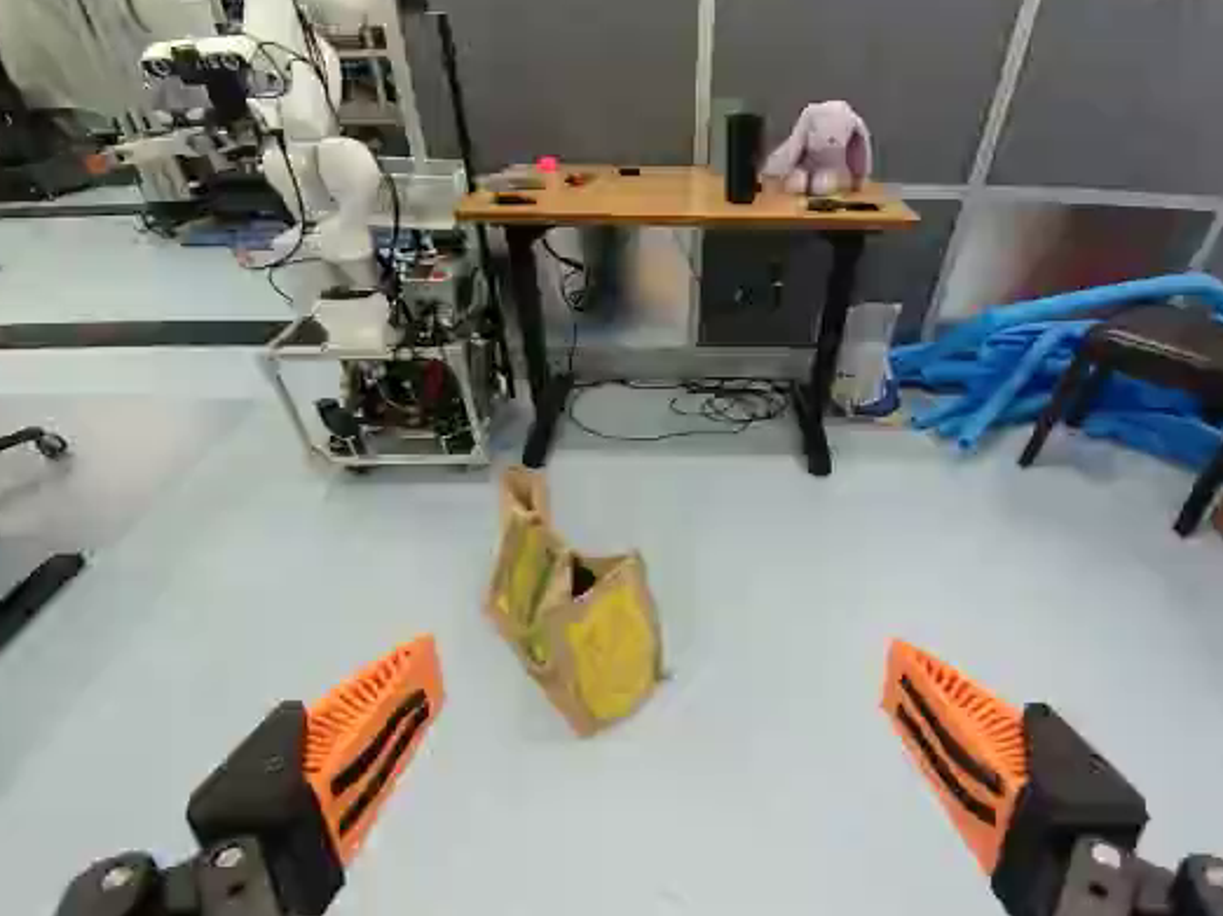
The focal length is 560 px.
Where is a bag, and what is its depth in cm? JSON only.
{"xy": [605, 647], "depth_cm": 97.0}
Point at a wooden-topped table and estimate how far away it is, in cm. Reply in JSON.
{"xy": [664, 200], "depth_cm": 133.0}
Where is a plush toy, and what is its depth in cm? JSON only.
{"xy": [823, 148], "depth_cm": 131.0}
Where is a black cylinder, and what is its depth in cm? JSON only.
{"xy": [746, 158], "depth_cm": 124.6}
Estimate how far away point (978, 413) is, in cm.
172.4
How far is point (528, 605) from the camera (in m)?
1.174
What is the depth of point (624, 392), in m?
2.052
